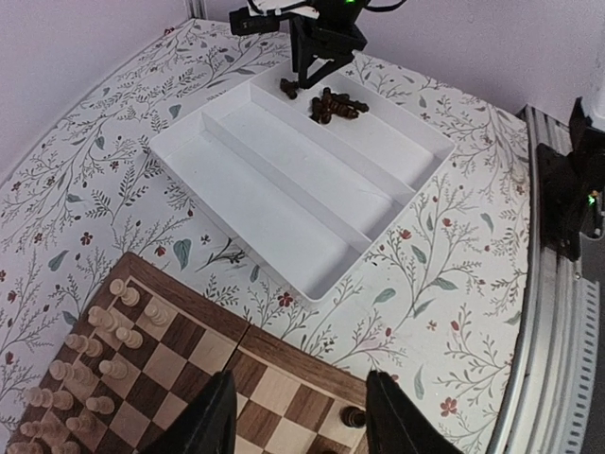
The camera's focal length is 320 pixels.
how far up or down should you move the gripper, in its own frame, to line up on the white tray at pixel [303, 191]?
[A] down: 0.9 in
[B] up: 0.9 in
A
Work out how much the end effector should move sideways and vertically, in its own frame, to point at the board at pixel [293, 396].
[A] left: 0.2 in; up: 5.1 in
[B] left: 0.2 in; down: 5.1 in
B
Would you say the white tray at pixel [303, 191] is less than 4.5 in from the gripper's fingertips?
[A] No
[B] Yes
A
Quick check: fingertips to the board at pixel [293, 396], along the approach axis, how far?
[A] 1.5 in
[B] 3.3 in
B
